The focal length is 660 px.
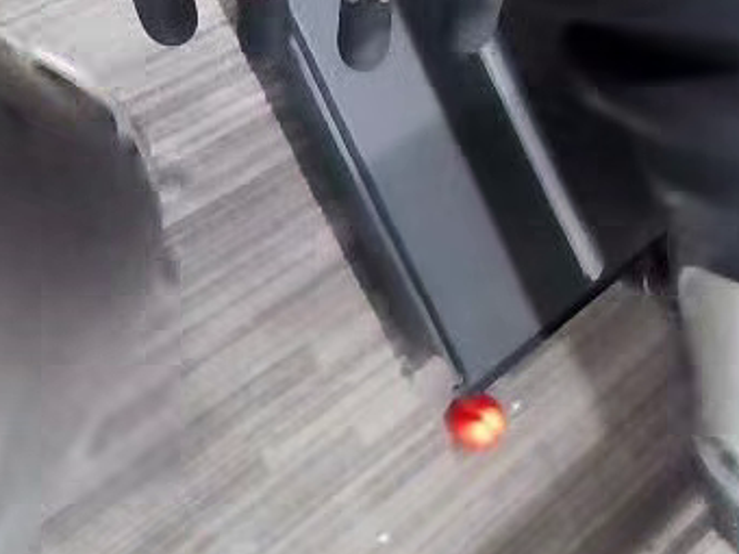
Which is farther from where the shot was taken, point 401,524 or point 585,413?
point 585,413

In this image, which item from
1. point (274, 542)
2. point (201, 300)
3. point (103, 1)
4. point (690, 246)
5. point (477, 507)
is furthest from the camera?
point (477, 507)

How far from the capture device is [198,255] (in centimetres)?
64.6

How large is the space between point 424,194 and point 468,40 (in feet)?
1.41

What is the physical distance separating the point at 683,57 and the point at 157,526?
0.69 metres

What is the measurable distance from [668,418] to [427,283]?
0.55 meters

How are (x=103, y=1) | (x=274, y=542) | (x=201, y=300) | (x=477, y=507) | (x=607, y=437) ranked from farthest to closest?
(x=607, y=437), (x=477, y=507), (x=274, y=542), (x=201, y=300), (x=103, y=1)

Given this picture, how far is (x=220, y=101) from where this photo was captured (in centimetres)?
63.7

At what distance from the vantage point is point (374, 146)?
0.57m

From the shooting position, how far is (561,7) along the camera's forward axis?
70mm

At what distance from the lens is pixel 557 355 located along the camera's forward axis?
2.805 feet

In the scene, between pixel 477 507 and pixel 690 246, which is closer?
pixel 690 246

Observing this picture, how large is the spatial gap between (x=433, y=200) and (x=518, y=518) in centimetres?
46.4

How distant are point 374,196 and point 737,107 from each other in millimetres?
508

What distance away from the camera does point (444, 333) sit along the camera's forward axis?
0.60 m

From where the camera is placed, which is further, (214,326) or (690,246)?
(214,326)

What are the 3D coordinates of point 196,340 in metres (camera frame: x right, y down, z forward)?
(-0.169, 0.061, 0.651)

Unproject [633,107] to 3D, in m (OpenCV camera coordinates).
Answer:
(0.030, -0.019, 0.074)

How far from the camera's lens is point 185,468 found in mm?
663

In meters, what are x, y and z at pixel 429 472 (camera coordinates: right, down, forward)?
(0.069, 0.222, 0.791)

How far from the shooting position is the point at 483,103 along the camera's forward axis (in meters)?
0.60

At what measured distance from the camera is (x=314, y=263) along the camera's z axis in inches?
27.62

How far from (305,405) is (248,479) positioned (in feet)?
0.30
